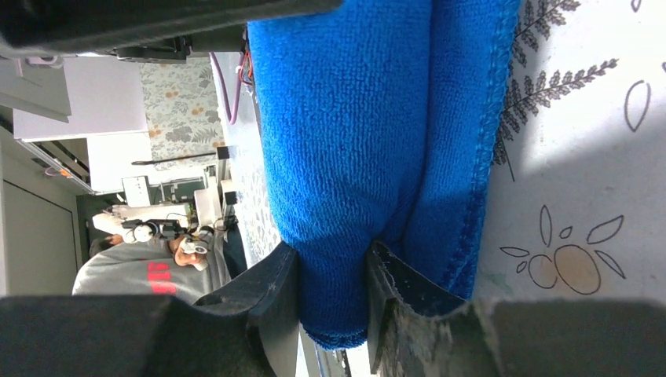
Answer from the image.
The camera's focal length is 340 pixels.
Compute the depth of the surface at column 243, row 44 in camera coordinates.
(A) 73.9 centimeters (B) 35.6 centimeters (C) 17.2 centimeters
B
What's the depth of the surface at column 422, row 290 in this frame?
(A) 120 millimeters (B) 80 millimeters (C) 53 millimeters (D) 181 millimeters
B
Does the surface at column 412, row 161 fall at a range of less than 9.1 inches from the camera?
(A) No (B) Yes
B
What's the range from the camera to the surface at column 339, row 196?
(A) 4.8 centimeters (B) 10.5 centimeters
B
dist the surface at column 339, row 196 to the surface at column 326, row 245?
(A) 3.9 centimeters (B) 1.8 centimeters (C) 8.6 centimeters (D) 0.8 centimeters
B
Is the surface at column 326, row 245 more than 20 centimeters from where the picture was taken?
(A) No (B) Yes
A
